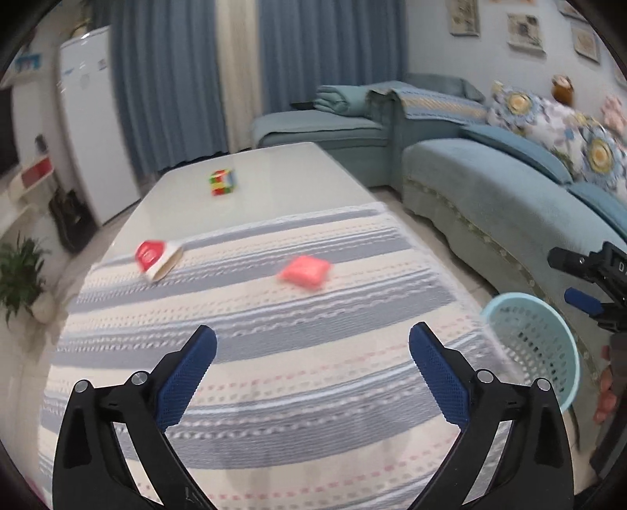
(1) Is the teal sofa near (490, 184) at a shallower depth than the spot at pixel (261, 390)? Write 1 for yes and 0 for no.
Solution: 0
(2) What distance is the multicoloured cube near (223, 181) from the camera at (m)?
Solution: Maybe 0.593 m.
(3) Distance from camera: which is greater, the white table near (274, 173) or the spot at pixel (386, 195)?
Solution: The spot at pixel (386, 195) is the more distant one.
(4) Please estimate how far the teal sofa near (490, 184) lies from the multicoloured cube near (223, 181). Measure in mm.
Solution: About 847 mm.
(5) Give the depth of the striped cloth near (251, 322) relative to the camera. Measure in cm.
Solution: Depth: 28.7 cm.
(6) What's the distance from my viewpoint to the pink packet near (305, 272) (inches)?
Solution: The pink packet near (305, 272) sits about 12.4 in away.
